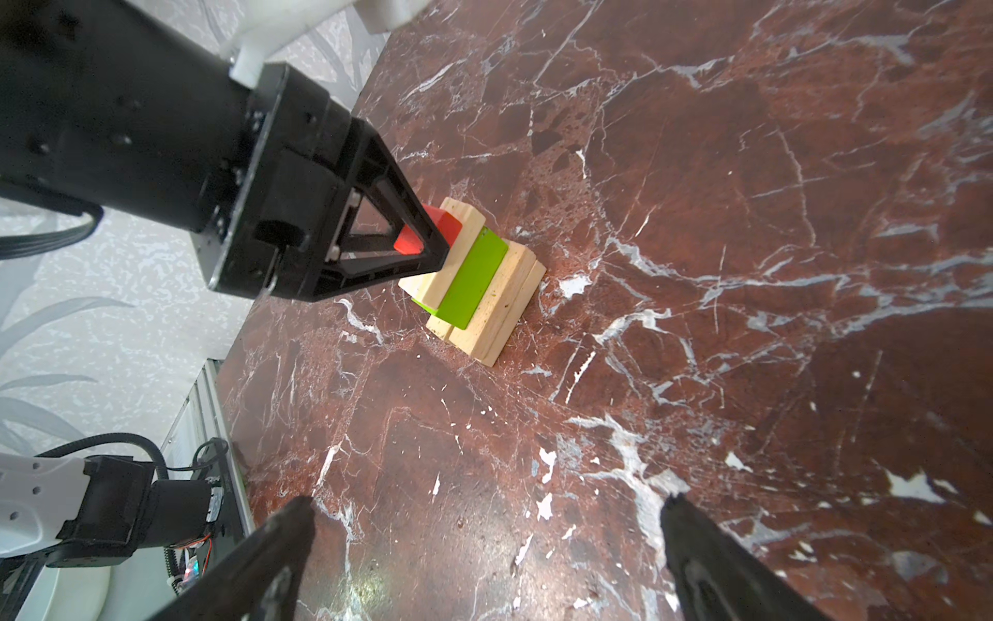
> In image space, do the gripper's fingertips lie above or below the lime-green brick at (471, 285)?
In the image, the gripper's fingertips are below the lime-green brick at (471, 285).
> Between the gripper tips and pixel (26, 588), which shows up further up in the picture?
In the picture, the gripper tips appear further up.
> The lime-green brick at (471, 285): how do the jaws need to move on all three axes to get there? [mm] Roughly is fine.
To land the fingertips on the lime-green brick at (471, 285), translate the gripper 5 millimeters left, 2 millimeters up and 143 millimeters forward.
